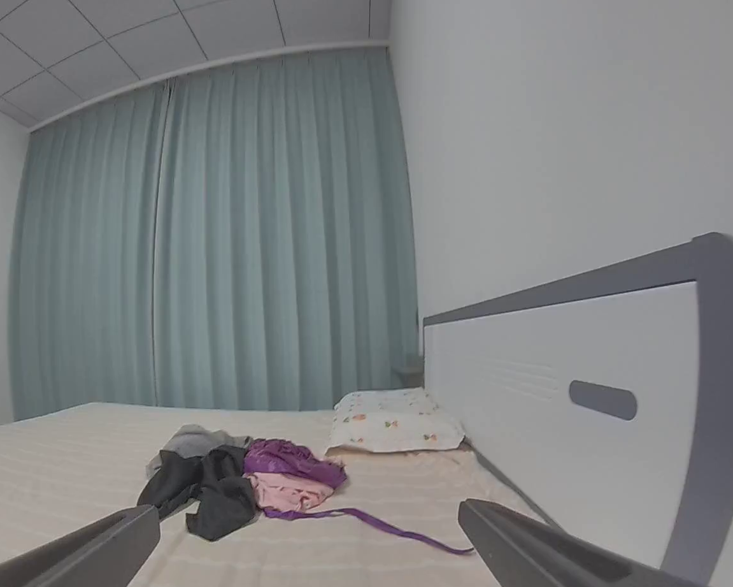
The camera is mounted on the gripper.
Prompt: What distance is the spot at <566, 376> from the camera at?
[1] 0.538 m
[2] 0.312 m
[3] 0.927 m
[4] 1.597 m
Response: 1

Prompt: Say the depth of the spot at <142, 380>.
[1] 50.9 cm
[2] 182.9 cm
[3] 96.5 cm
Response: 2

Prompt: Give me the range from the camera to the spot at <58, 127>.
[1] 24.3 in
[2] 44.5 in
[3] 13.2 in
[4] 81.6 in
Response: 4

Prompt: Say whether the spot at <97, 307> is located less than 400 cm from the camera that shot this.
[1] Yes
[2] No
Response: 1

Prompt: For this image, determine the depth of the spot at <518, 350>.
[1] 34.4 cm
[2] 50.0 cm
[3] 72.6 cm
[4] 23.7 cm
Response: 3

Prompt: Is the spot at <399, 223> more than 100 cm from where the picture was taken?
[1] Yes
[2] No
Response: 1

